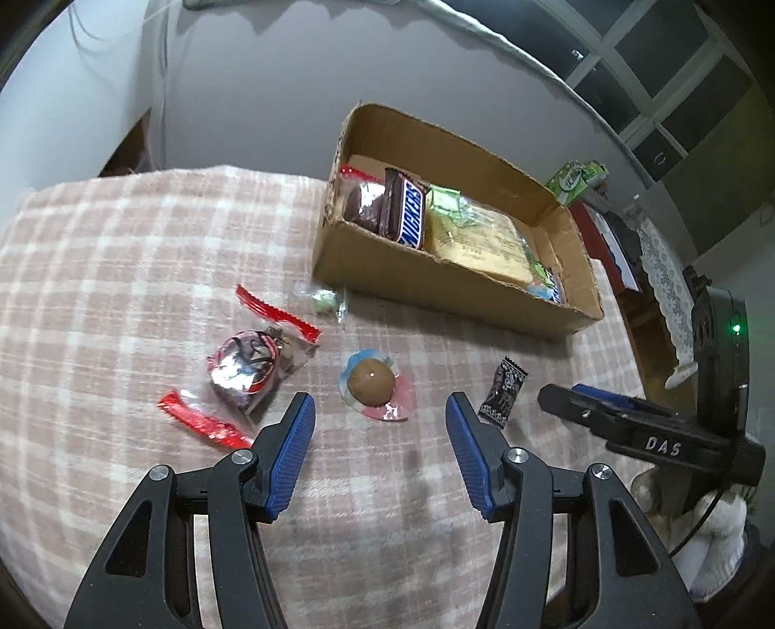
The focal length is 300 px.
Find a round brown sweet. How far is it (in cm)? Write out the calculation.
Location: (372, 381)
Endpoints: (352, 369), (392, 395)
Size in pixels = √((392 − 352)² + (395 − 369)²) = 48 px
True size ≈ 2.9 cm
Depth = focal length × true size / size in pixels = 300 × 2.9 / 48 = 18.1 cm
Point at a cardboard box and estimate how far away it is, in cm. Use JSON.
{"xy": [353, 258], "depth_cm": 16.8}
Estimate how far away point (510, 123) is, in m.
0.581
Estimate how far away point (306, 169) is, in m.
0.665
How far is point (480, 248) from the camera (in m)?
0.208
